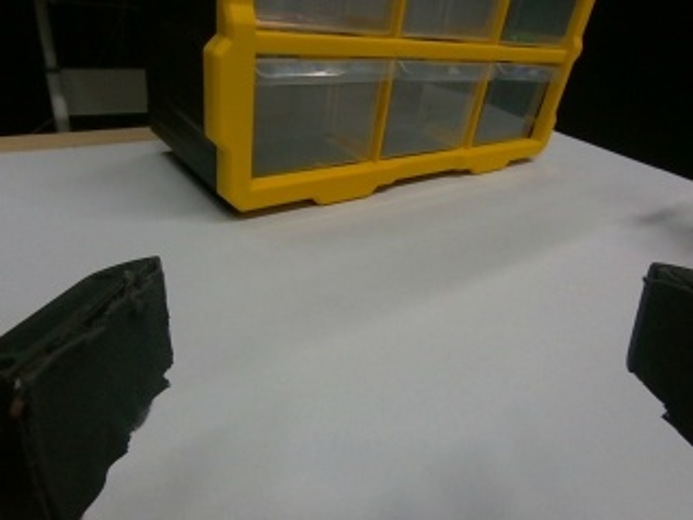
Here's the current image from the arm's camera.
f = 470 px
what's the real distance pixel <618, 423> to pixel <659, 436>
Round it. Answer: Pixel <618, 423> and pixel <659, 436> are 2 centimeters apart.
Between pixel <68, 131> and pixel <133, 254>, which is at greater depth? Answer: Of pixel <68, 131> and pixel <133, 254>, the more distant from the viewpoint is pixel <68, 131>.
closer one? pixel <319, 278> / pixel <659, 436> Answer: Between pixel <319, 278> and pixel <659, 436>, the one that comes first in depth is pixel <659, 436>.
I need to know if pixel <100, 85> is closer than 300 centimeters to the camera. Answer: Yes.
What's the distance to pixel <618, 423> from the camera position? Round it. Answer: The distance from the camera to pixel <618, 423> is 21 centimeters.
